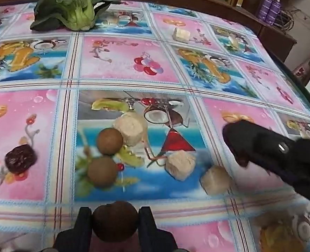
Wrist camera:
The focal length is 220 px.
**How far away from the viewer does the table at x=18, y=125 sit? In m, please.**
Approximately 0.168m.

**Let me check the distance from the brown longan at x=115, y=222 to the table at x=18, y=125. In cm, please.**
Around 13.2cm, point to point.

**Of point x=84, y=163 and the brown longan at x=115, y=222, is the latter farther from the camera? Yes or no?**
no

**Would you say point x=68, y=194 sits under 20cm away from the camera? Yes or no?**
yes

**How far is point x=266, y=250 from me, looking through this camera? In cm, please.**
Around 14.7cm.

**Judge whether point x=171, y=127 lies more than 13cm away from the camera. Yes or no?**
yes

